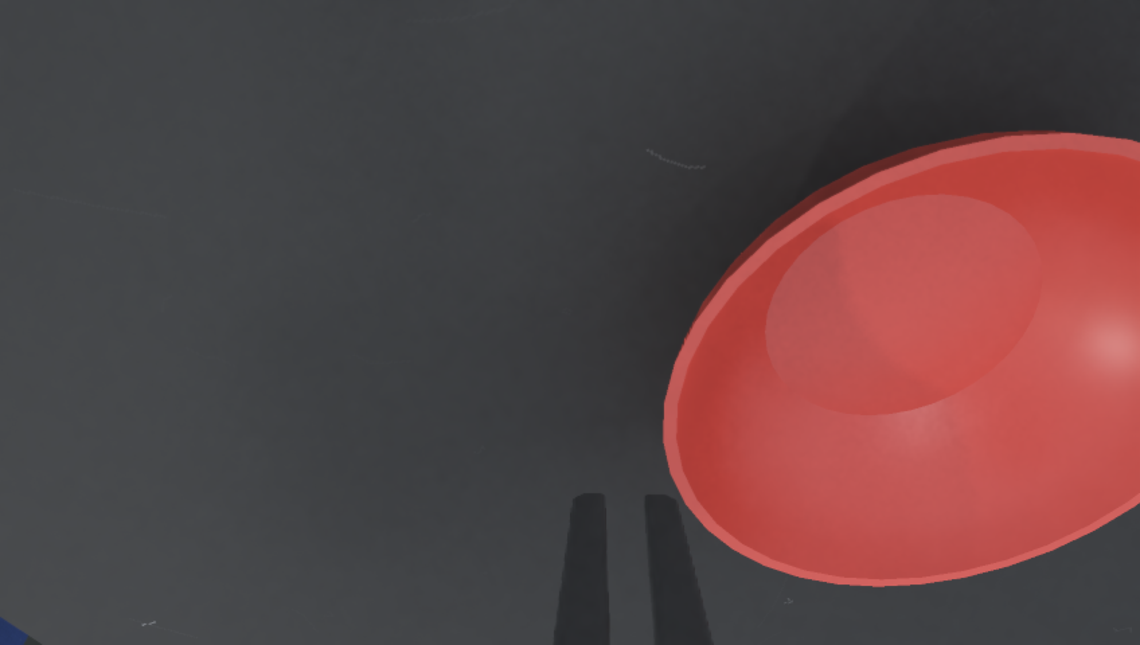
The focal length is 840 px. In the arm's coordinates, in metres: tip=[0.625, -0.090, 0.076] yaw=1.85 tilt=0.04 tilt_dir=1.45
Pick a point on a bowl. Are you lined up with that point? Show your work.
Bowl: pixel (922, 366)
Where the gripper would land: (598, 255)
Error right in the picture ≈ 0.088 m
Error up in the picture ≈ -0.033 m
Picture right, in the arm's axes = (cos(yaw), sin(yaw)) = (cos(1.85), sin(1.85)) = (-0.276, 0.961)
Picture up, in the arm's axes = (-sin(yaw), cos(yaw)) = (-0.961, -0.276)
Move = error right * picture right + error up * picture up = 0.088 * (-0.276, 0.961) + (-0.033) * (-0.961, -0.276) = (0.007, 0.094) m
New position = tip + move = (0.625, -0.090) + (0.007, 0.094) = (0.632, 0.004) m
Distance to move = sqrt(0.007^2 + 0.094^2) = 0.094 m
Lined up (within 0.02 m)? 0.094 >= 0.02, so no
